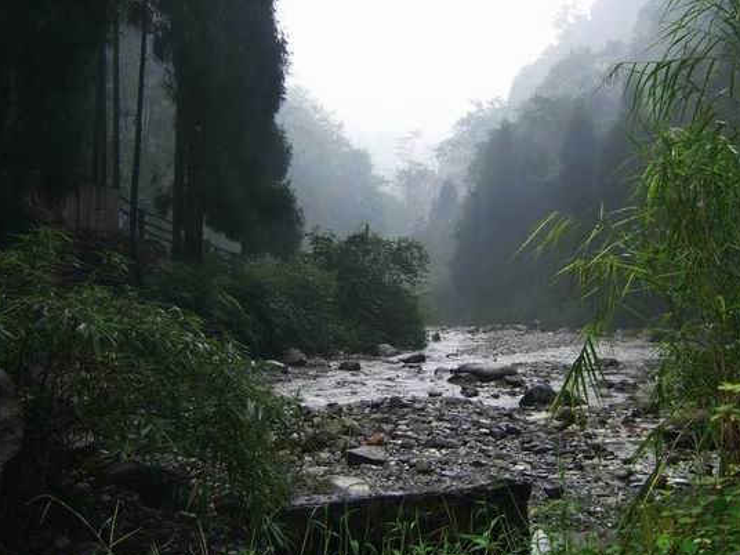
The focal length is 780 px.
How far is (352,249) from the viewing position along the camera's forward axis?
740 inches

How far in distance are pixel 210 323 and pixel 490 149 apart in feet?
99.0

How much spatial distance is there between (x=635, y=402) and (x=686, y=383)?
5.15 metres

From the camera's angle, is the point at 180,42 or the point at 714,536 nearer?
the point at 714,536

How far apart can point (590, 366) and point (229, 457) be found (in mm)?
1568

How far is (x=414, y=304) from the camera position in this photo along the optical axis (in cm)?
1897

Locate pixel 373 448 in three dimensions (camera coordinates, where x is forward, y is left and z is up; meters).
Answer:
(5.48, -0.03, -1.20)

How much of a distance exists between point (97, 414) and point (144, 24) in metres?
12.6

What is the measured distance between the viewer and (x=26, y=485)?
3.43 metres

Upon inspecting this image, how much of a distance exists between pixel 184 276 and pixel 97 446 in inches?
338

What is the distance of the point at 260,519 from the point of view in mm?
3298

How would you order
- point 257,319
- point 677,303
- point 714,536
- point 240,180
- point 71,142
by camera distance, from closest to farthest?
point 714,536 → point 677,303 → point 71,142 → point 257,319 → point 240,180

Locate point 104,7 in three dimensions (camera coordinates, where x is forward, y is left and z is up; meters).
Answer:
(10.24, 3.42, 3.48)

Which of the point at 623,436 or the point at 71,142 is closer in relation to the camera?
the point at 623,436

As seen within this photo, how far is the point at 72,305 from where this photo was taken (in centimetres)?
332

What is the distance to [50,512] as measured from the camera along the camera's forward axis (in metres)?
3.56

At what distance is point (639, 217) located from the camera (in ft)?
9.71

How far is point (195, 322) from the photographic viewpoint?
3.66 metres

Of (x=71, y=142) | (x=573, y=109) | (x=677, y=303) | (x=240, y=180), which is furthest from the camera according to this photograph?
(x=573, y=109)

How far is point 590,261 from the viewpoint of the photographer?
2.99 metres

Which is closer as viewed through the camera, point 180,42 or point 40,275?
point 40,275

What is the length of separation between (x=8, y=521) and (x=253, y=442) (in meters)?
1.05

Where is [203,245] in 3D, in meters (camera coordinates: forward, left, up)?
(16.32, 3.43, 0.67)
